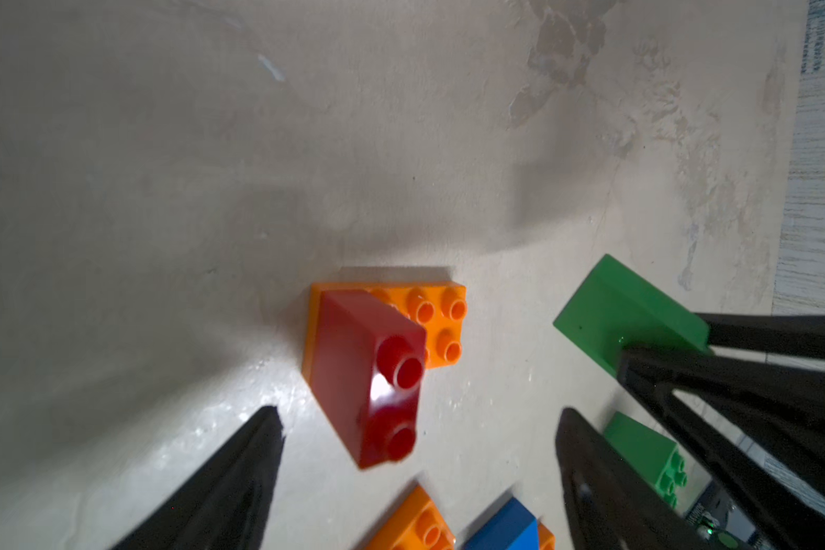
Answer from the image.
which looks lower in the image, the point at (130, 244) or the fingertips the fingertips
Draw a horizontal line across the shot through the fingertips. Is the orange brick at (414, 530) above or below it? below
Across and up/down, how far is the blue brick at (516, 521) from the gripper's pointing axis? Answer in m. right by 0.050 m / down by 0.122 m
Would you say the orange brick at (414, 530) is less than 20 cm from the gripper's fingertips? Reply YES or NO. YES
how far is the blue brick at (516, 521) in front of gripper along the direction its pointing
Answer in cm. 3.6 cm
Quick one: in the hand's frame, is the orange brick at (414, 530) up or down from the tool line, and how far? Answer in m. down by 0.081 m
